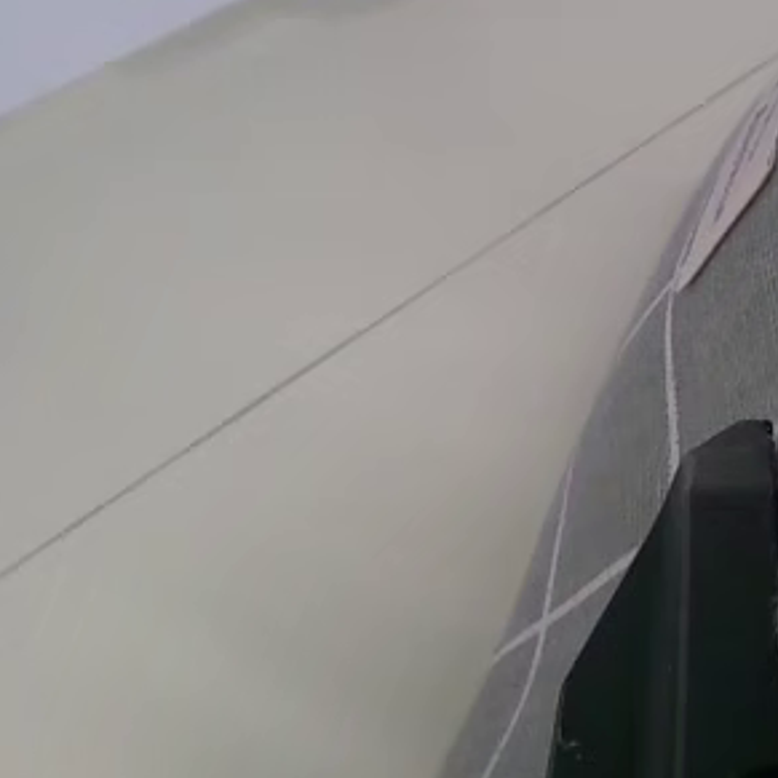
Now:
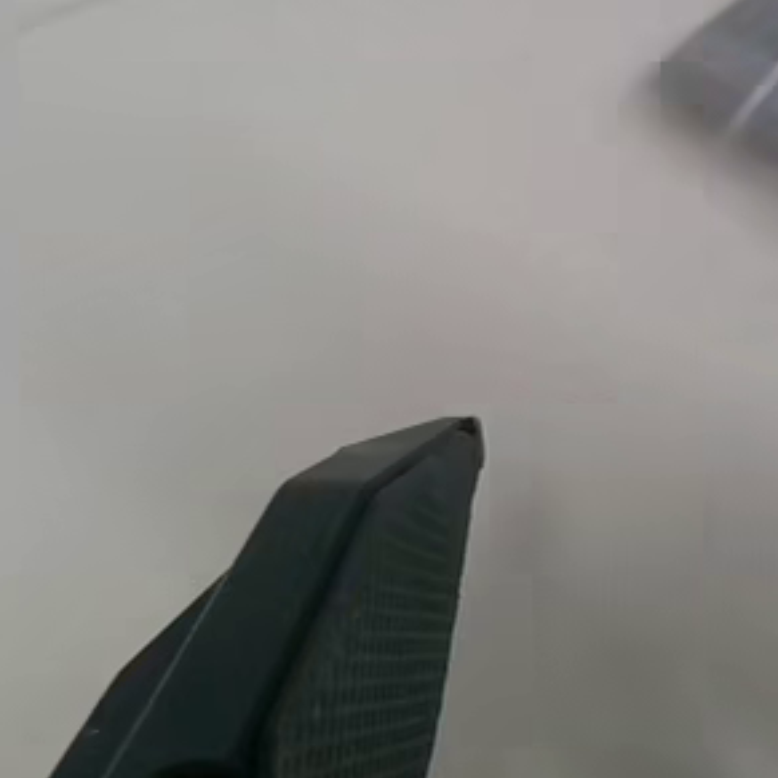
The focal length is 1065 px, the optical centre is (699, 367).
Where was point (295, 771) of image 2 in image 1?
on the gripper
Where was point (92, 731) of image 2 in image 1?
on the gripper
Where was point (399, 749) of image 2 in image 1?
on the gripper
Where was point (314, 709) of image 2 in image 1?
on the gripper
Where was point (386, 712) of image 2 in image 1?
on the gripper
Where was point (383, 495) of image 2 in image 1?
on the gripper
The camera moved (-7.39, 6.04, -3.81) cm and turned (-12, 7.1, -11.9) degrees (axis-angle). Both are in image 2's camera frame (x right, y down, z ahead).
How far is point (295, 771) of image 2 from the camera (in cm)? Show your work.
Match in image 1: it moves with the camera, so can't triangulate
Estimated depth ≈ 6.1 cm
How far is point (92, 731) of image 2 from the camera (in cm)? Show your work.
Match in image 1: it moves with the camera, so can't triangulate
Estimated depth ≈ 6.0 cm
